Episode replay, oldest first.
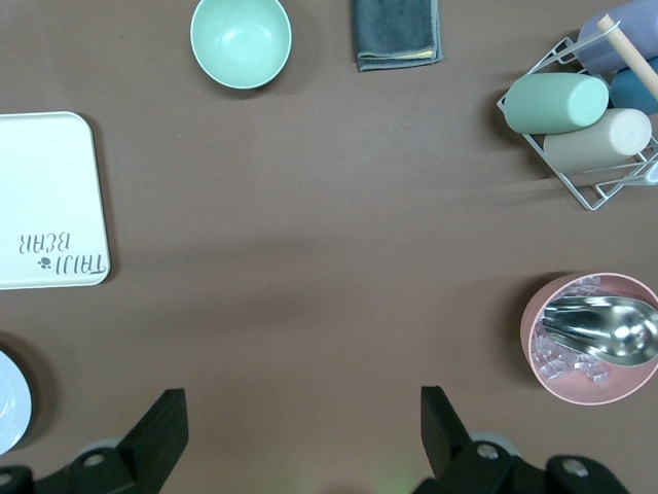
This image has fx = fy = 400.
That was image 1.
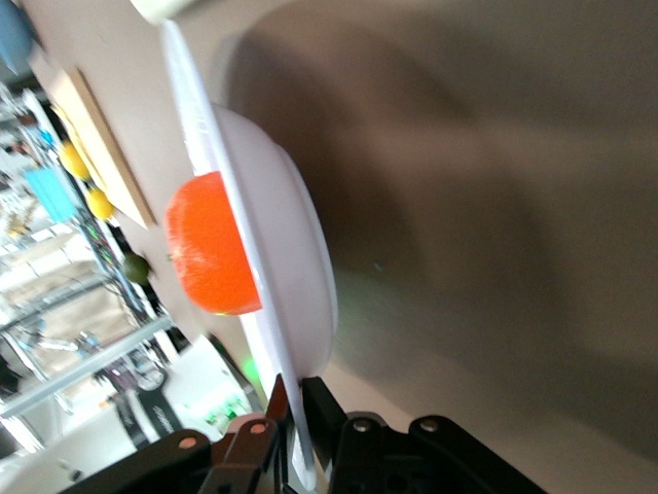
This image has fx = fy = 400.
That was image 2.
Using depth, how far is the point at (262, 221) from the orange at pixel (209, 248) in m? 0.042
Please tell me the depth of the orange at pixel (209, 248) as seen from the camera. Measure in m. 0.155
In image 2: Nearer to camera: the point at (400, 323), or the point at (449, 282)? point at (449, 282)
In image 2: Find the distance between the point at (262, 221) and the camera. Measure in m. 0.123
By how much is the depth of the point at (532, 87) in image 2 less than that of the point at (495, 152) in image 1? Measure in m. 0.504
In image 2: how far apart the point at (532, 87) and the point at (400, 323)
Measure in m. 0.130
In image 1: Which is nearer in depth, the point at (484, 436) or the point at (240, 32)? point at (240, 32)
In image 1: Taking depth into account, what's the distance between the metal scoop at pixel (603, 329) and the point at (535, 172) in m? 0.255
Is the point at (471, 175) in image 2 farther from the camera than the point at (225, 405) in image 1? No
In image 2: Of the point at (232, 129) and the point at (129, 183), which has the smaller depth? point at (232, 129)
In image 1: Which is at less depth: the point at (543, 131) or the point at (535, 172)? point at (543, 131)
